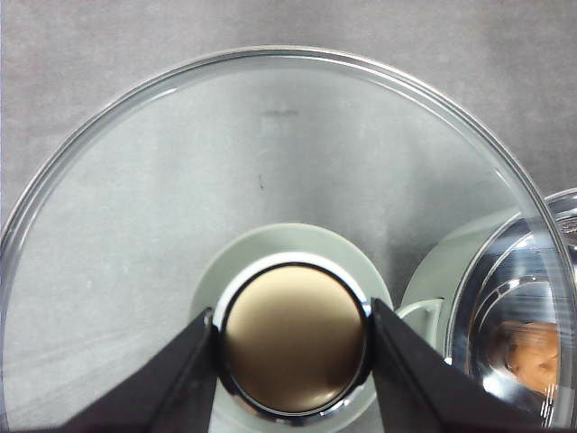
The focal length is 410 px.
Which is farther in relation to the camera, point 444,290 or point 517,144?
point 517,144

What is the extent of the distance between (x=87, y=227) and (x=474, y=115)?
41.2 cm

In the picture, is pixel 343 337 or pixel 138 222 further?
pixel 138 222

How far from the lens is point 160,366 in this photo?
0.09 meters

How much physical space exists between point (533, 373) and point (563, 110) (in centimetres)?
28.7

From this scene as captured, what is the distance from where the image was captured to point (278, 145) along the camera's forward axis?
0.43m

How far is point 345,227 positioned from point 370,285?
0.27m

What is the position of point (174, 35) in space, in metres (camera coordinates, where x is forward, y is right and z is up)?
(0.456, -0.139, 0.200)

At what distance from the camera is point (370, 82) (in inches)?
7.22

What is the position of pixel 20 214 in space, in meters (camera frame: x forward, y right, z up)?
(0.163, -0.111, 0.001)

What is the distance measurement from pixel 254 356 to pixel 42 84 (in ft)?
1.52

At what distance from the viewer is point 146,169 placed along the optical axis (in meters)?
0.42

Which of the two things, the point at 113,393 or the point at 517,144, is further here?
the point at 517,144

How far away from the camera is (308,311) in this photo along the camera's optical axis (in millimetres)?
110

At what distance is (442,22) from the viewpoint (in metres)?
0.46

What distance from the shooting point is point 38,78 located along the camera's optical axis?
444 millimetres

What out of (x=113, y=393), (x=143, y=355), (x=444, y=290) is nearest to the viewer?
(x=113, y=393)

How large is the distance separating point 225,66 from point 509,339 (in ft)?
0.95

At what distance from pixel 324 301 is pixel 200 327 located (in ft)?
0.11

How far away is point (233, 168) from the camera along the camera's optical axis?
42.1cm

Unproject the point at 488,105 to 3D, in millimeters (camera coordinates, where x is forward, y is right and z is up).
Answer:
(437, 199, 117)

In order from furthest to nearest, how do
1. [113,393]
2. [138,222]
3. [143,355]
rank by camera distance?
[138,222] → [143,355] → [113,393]

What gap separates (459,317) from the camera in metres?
0.26
